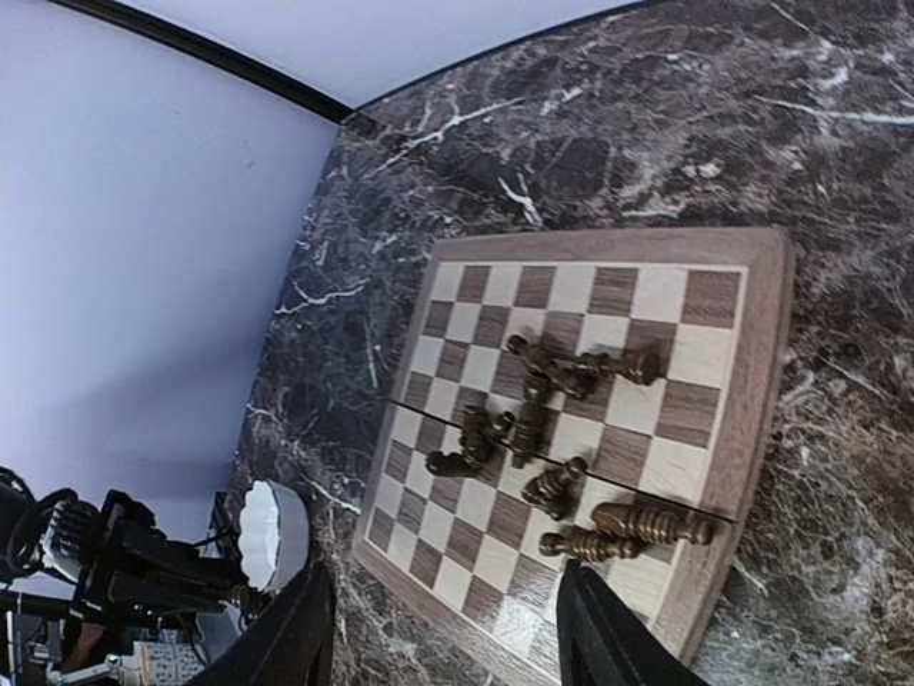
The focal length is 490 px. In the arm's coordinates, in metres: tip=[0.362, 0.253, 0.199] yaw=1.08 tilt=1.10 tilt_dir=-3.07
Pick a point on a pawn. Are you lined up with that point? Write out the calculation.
Pawn: at (591, 546)
Where the gripper would land if lowered vertically: (698, 547)
Offset right in the image ≈ -0.051 m
Offset up in the image ≈ 0.007 m
Image right, in the arm's axes = (cos(yaw), sin(yaw)) = (cos(1.08), sin(1.08)) = (0.471, 0.882)
Image up, in the arm's axes = (-sin(yaw), cos(yaw)) = (-0.882, 0.471)
Move = offset right × image right + offset up × image up = -0.051 × (0.471, 0.882) + 0.007 × (-0.882, 0.471) = (-0.030, -0.042) m
New position = tip + move = (0.362, 0.253) + (-0.030, -0.042) = (0.332, 0.211) m
Distance to move = √((-0.030)² + (-0.042)²) = 0.052 m
Lined up (within 0.02 m)? 0.052 ≥ 0.02, so no
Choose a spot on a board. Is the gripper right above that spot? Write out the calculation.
Board: at (700, 296)
Where the gripper would land if lowered vertically: (698, 547)
Offset right in the image ≈ 0.021 m
Offset up in the image ≈ 0.124 m
Image right, in the arm's axes = (cos(yaw), sin(yaw)) = (cos(1.08), sin(1.08)) = (0.471, 0.882)
Image up, in the arm's axes = (-sin(yaw), cos(yaw)) = (-0.882, 0.471)
Move = offset right × image right + offset up × image up = 0.021 × (0.471, 0.882) + 0.124 × (-0.882, 0.471) = (-0.099, 0.077) m
New position = tip + move = (0.362, 0.253) + (-0.099, 0.077) = (0.263, 0.330) m
Distance to move = √((-0.099)² + 0.077²) = 0.125 m
Lined up (within 0.02 m)? 0.125 ≥ 0.02, so no
